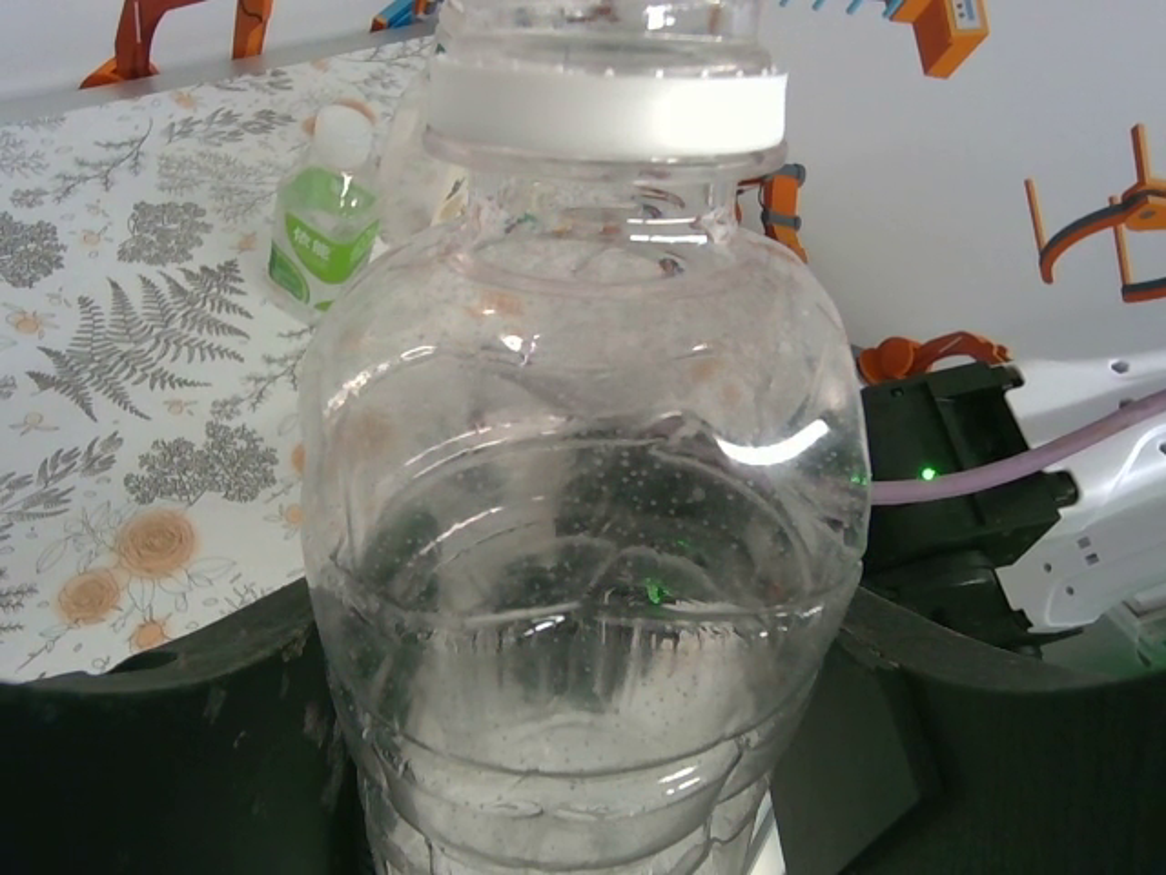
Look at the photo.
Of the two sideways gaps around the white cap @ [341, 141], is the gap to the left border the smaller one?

Yes

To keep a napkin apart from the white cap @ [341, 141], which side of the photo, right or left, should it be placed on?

Right

